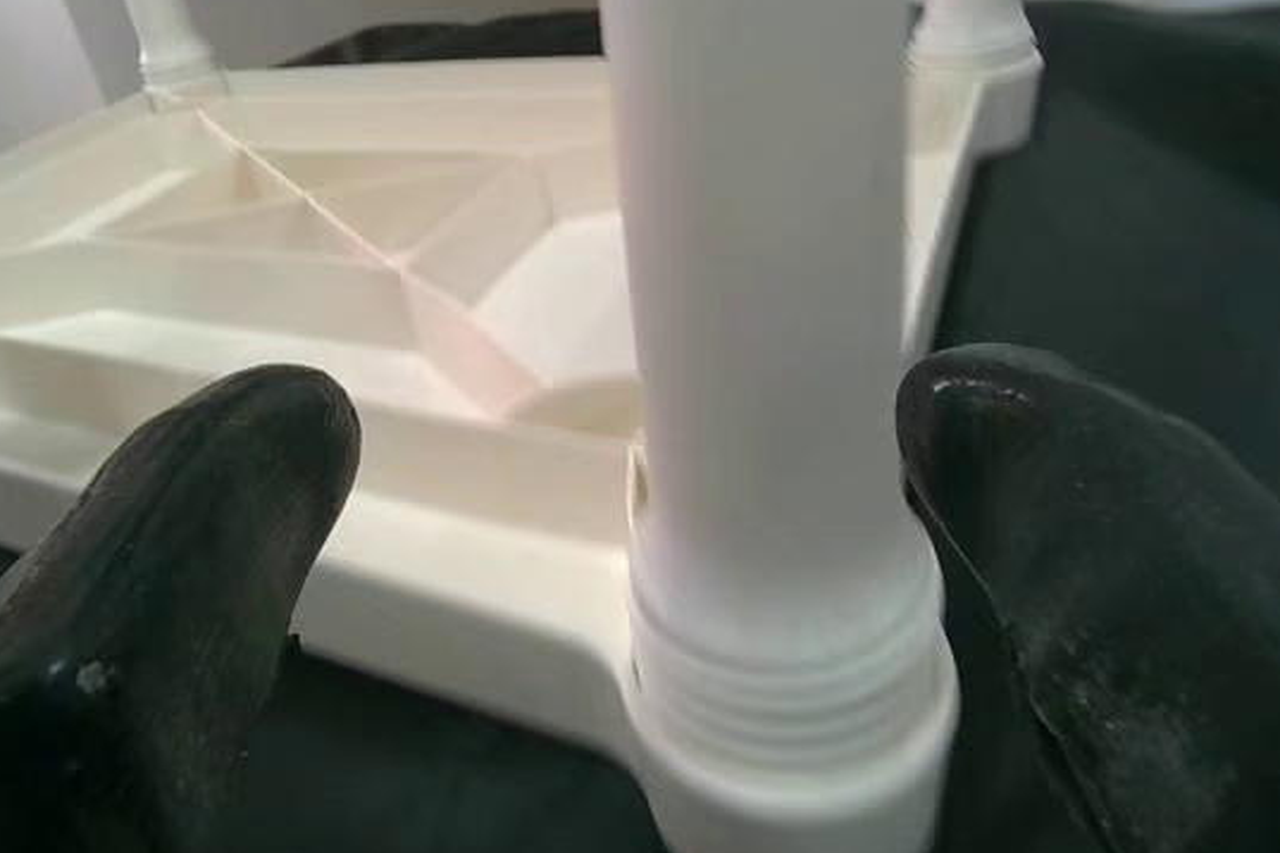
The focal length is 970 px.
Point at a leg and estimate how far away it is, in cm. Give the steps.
Position in the image: (756, 218)
Edge pixels: (632, 317), (899, 303)
Size in the image = sqrt((899 - 632)^2 + (317 - 303)^2) = 267 px
Physical size: about 3.4 cm
Depth = focal length * physical size / size in the image = 970 * 3.4 / 267 = 12.4 cm
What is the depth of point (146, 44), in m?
0.528
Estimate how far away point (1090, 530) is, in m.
0.071
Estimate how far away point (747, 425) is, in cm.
12.6
